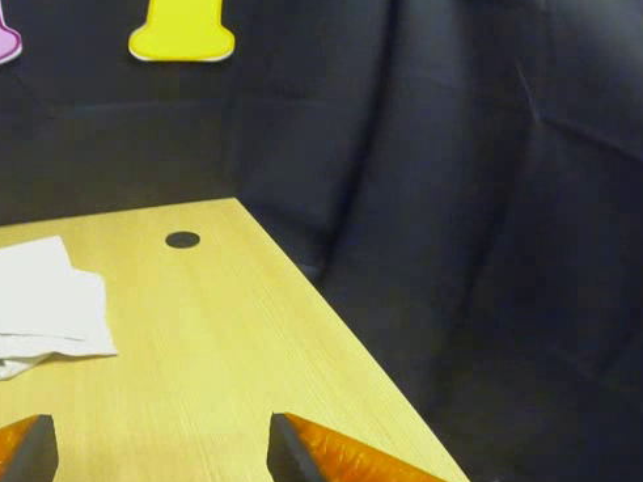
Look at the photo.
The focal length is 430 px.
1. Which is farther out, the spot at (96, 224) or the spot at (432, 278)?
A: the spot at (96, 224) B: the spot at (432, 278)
B
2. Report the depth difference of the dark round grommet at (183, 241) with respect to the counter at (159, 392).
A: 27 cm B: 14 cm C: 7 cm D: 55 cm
A
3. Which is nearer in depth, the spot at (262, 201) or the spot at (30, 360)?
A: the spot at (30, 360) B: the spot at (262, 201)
A
